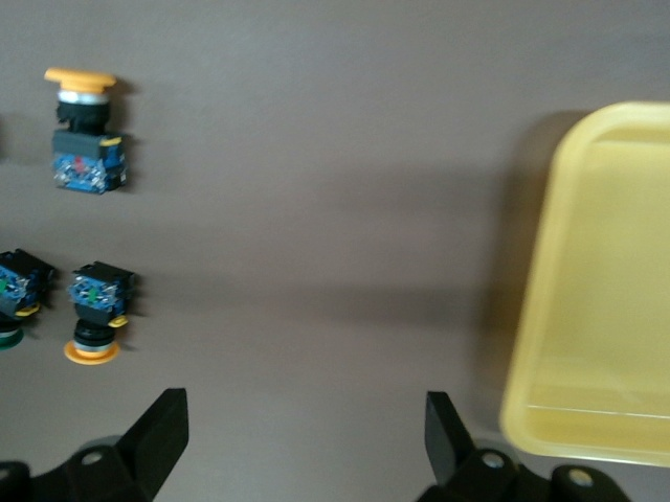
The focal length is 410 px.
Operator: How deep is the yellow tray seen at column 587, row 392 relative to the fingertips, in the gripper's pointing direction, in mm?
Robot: 155 millimetres.
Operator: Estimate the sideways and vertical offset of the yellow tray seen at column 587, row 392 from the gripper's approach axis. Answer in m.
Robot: 0.217 metres to the right / 0.074 metres down.
